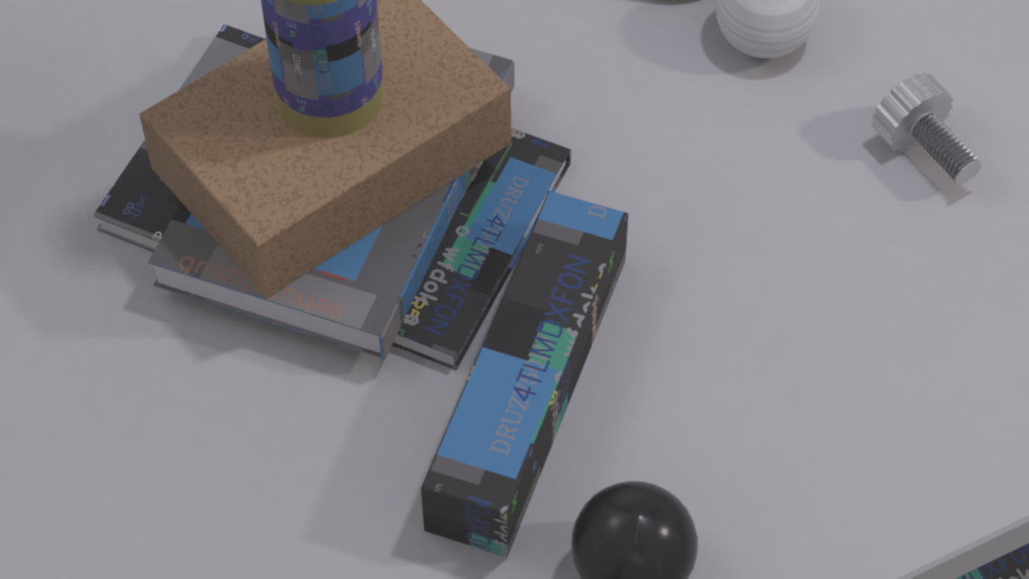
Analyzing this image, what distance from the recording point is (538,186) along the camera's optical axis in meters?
1.091

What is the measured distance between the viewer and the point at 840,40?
1.157 meters

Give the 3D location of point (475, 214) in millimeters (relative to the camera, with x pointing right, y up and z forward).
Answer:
(-18, 36, 1082)

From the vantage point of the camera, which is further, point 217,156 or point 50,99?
point 50,99

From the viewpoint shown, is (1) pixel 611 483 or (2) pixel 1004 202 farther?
(2) pixel 1004 202

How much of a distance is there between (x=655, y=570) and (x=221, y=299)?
0.250 m

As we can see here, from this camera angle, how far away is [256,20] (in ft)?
3.825

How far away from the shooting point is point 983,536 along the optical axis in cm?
100.0

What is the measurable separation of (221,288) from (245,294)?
0.013m

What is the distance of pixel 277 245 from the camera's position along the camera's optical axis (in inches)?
39.62

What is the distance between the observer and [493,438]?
0.981 meters

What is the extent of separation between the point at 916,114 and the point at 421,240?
9.82 inches

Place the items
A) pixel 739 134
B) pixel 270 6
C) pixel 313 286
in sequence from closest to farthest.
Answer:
pixel 270 6, pixel 313 286, pixel 739 134

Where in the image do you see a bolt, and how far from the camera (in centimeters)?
(924, 125), 109.4 centimeters

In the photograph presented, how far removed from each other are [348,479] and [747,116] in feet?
0.922

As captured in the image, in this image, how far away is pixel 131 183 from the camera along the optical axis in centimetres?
109.3

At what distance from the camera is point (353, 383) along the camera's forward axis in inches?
41.12

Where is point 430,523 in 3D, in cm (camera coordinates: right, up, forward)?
(-3.7, -10.3, 99.3)
